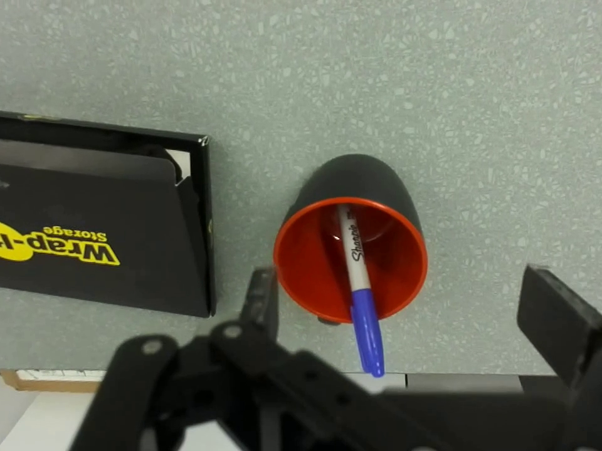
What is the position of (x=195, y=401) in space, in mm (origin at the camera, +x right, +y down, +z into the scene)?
(-26, 43, 114)

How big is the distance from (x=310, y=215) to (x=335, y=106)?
0.077 metres

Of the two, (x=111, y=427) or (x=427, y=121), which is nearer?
(x=111, y=427)

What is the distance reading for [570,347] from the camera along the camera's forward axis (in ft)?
0.423

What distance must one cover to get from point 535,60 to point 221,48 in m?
0.193

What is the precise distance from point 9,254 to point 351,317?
0.910 ft

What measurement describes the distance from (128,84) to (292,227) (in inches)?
6.20

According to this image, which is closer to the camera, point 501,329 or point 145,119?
point 145,119

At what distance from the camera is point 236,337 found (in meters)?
0.113

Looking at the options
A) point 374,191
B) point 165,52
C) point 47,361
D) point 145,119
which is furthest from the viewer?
point 47,361

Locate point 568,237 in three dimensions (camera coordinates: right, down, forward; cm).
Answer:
(19.4, 0.8, 33.0)

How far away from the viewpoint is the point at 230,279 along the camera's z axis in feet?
1.305

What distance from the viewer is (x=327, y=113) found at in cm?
31.0

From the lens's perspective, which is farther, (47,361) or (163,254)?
(47,361)

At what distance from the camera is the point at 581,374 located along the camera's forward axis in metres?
0.123

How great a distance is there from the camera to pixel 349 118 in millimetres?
310

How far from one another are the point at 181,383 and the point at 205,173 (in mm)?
232

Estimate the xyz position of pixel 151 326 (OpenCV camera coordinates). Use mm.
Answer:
(-143, 97, 443)

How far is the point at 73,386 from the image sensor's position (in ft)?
2.574

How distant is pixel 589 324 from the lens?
123 mm

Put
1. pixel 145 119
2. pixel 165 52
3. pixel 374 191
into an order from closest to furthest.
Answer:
1. pixel 374 191
2. pixel 165 52
3. pixel 145 119

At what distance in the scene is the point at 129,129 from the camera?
12.92 inches

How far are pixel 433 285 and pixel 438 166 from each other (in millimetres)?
105
